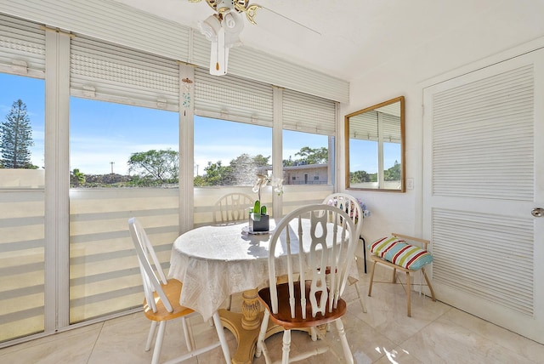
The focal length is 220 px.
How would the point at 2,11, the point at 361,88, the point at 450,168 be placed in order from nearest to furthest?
the point at 2,11 → the point at 450,168 → the point at 361,88

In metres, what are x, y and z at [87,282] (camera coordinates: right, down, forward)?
(-1.52, 0.83, 1.81)

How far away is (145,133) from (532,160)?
3.14 meters

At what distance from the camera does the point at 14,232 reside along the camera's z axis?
5.21 feet

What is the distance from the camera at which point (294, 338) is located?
5.29 feet

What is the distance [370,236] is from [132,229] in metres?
2.72

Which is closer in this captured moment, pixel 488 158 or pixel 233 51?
pixel 488 158

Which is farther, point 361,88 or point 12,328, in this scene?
point 361,88

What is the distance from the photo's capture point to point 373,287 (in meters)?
2.35

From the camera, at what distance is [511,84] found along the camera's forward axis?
1698 mm

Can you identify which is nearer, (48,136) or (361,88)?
(48,136)

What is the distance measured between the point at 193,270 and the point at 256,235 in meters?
0.59

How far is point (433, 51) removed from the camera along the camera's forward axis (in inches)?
85.8

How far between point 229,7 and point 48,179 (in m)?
1.82

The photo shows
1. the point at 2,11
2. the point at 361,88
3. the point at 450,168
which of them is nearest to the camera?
the point at 2,11

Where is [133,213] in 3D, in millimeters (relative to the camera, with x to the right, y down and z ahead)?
(-1251, 287, 1972)

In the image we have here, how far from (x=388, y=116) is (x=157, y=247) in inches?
115

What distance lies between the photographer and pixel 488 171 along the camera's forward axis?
181 centimetres

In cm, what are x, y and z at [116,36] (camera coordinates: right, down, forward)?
(-126, -118, 177)

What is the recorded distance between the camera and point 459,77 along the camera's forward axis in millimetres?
1978

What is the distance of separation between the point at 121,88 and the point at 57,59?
421 mm

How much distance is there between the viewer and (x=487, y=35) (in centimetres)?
181

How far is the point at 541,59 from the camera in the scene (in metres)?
1.56
